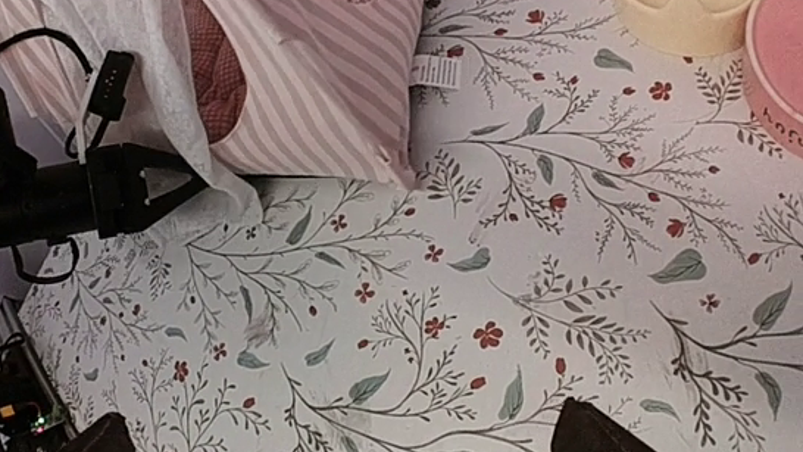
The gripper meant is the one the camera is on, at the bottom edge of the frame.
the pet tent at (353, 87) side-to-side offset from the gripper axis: 0.8 cm right.
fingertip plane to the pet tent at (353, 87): 26.8 cm.
